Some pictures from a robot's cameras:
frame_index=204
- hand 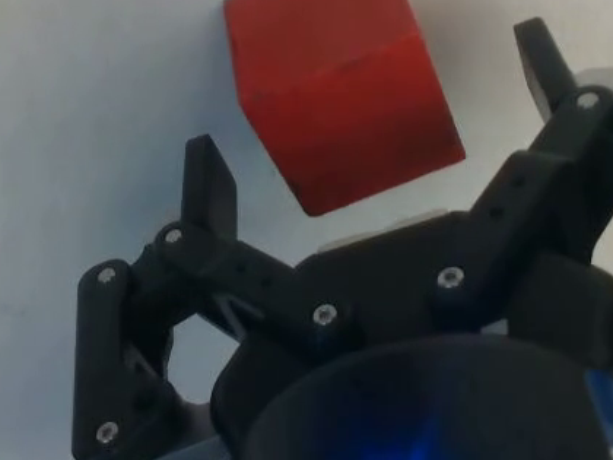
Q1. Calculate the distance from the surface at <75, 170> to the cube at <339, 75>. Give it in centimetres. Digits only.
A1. 11.4

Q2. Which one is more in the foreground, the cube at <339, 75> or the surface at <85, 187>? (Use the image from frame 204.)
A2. cube at <339, 75>

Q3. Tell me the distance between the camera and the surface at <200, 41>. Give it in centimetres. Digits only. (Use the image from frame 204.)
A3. 26.6

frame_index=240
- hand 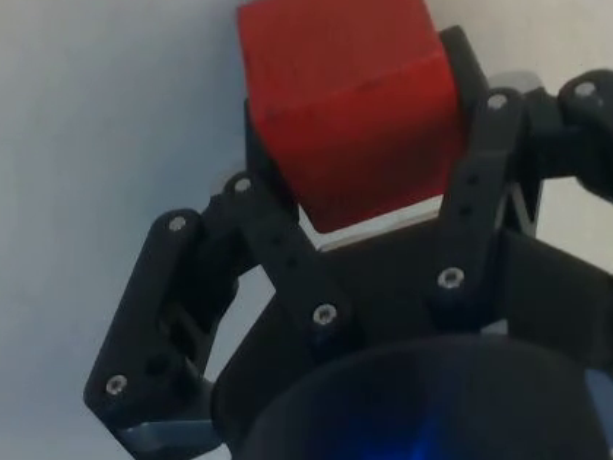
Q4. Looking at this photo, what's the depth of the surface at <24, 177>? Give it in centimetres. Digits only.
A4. 30.3

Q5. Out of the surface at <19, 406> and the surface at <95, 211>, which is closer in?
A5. surface at <95, 211>

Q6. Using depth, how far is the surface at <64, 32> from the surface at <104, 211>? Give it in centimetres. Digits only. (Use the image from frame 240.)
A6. 7.8

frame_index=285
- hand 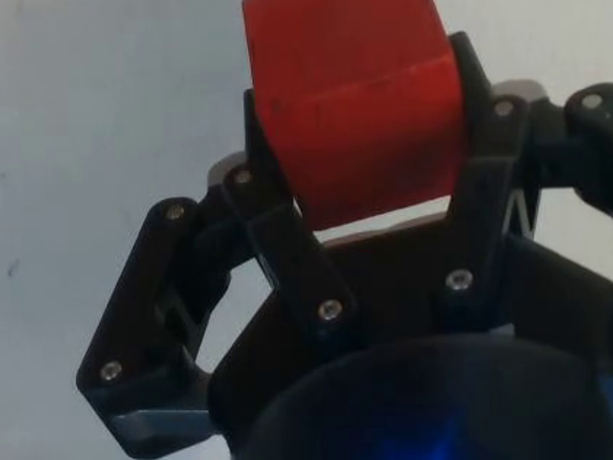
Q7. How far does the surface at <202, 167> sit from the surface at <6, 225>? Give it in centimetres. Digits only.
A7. 11.5

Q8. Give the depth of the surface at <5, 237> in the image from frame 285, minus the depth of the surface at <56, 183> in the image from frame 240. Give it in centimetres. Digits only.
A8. 17.8

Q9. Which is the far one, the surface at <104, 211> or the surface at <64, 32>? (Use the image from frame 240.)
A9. surface at <104, 211>

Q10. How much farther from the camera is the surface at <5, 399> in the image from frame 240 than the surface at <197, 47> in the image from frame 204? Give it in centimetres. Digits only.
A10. 13.3

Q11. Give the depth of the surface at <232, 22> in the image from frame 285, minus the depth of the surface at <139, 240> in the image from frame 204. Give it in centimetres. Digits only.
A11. 8.0

